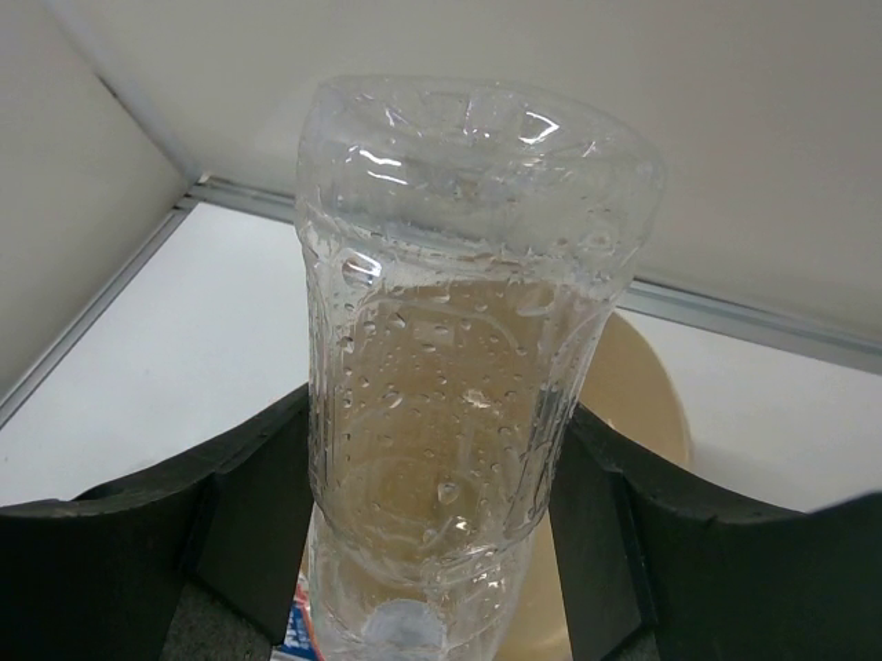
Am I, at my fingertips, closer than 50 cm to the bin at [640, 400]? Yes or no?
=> yes
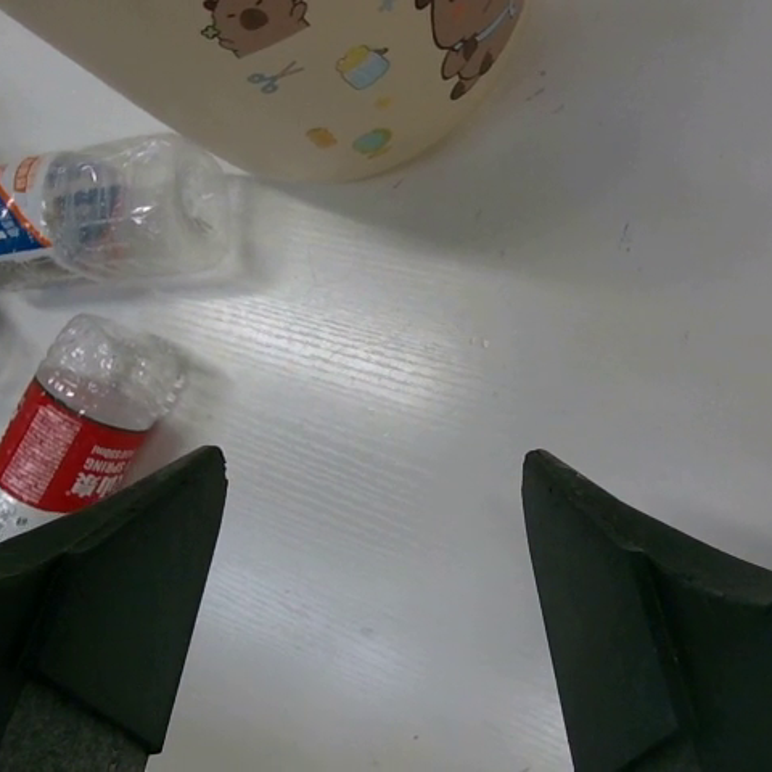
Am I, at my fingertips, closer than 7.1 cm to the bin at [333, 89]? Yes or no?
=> no
